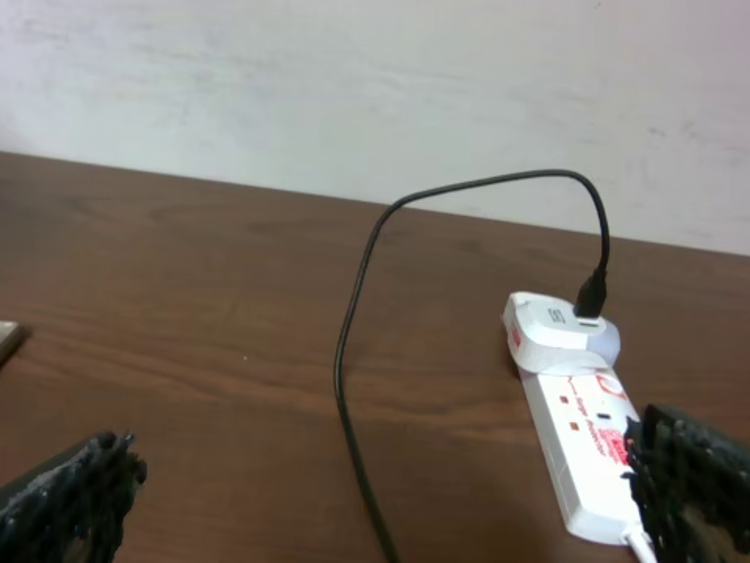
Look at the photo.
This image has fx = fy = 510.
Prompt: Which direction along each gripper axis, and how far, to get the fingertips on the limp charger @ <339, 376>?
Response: 1.8 centimetres left, then 13.5 centimetres down, then 21.9 centimetres forward

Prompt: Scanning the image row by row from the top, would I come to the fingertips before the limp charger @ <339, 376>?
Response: no

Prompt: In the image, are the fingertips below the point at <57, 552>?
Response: no

